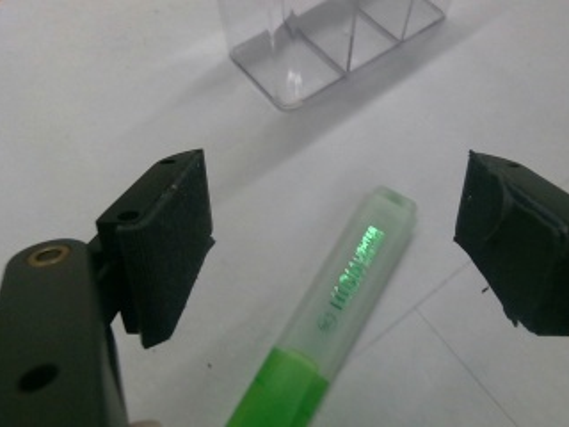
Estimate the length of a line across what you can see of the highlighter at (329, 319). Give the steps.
Physical size ≈ 2.6 cm
Opposite edges: (301, 302), (359, 338)
Apparent size = sqrt((359 - 301)^2 + (338 - 302)^2) = 68 px
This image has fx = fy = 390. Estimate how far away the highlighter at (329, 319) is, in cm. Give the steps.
Depth = focal length * physical size / apparent size = 390 * 2.6 / 68 = 14.9 cm
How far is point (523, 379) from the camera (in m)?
0.14
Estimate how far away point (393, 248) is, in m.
0.16
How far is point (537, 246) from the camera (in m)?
0.08
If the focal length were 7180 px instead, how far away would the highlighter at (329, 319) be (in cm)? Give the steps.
Depth = focal length * physical size / apparent size = 7180 * 2.6 / 68 = 274.5 cm
